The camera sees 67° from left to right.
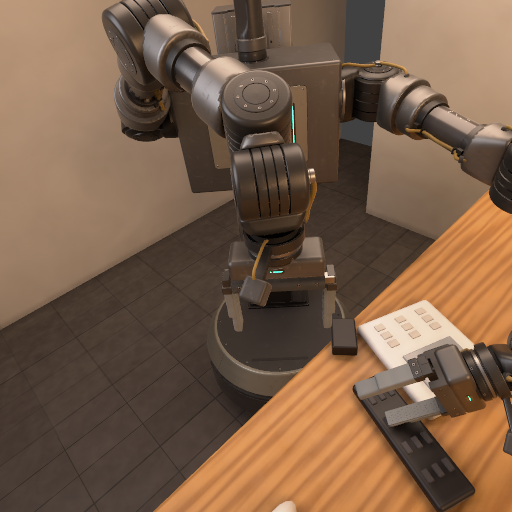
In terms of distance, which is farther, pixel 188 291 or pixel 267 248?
pixel 188 291

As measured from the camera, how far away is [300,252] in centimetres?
43.8

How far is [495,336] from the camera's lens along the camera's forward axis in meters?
0.70

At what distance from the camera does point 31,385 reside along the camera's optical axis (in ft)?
5.28

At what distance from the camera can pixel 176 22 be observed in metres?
0.47

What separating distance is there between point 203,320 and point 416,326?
122.0 centimetres

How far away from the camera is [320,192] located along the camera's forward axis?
256.5cm

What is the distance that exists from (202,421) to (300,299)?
57.1cm

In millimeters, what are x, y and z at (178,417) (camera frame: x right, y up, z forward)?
(-287, -597, 1434)

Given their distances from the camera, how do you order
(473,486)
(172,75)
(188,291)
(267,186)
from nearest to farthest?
(267,186), (172,75), (473,486), (188,291)

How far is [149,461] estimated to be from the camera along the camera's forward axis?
4.332 feet

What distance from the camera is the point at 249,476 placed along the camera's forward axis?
21.94 inches

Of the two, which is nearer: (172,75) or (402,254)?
(172,75)

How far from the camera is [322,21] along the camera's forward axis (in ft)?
8.26

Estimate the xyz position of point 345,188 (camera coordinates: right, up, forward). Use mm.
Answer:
(594, 448, 2572)

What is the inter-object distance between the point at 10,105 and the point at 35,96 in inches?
4.03

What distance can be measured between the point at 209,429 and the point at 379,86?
1.21 m

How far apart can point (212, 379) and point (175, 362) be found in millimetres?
189

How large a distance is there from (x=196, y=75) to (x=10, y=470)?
152.8 centimetres

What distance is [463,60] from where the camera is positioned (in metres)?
1.55

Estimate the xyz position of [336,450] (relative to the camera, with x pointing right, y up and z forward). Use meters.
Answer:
(0.119, -0.287, 0.573)

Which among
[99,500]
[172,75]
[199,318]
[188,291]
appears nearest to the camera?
[172,75]

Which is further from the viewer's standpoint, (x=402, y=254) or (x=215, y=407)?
(x=402, y=254)
